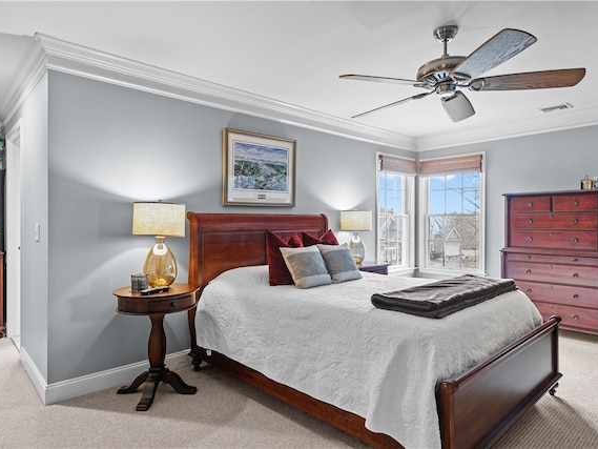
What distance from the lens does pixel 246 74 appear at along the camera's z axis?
3342 mm

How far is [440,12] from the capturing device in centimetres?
239

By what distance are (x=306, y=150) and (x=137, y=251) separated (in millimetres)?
2211

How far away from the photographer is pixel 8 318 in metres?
4.20

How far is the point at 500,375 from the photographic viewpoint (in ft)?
7.34

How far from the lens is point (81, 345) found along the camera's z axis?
2897 millimetres

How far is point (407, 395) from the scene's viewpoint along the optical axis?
1.92 m

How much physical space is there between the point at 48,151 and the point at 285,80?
193cm

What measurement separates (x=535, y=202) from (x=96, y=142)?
4.38 m

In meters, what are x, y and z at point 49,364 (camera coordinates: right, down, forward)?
(-1.73, 0.97, 2.76)

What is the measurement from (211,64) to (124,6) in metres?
0.91

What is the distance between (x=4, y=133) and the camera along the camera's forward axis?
4.24m

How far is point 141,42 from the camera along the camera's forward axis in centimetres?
273

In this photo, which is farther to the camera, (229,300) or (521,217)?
(521,217)

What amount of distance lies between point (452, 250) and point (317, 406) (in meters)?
4.07

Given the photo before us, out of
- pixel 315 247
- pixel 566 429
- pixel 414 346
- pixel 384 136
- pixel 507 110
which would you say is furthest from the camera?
pixel 384 136

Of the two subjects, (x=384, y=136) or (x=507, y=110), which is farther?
(x=384, y=136)

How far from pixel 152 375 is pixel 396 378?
1.80 meters

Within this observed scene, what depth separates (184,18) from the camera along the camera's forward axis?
2.42m

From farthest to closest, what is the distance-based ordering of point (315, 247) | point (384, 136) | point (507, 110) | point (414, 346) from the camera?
1. point (384, 136)
2. point (507, 110)
3. point (315, 247)
4. point (414, 346)

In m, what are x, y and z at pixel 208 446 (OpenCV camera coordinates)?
(-0.51, 1.25, 2.25)

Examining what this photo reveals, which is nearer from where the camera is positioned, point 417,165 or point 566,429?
point 566,429

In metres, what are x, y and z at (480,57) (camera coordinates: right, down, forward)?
(0.91, -0.84, 2.05)
